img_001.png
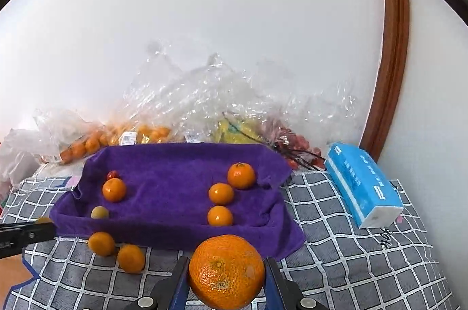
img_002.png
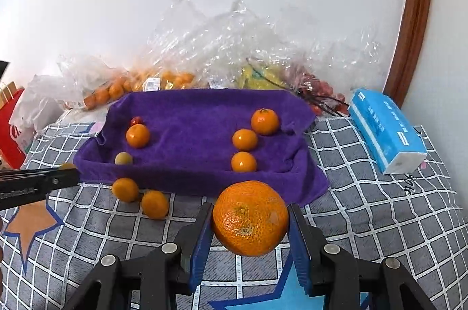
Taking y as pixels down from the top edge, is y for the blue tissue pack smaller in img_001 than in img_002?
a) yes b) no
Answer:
b
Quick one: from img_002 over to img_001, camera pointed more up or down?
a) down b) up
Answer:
b
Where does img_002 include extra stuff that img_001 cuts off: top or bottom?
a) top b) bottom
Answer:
b
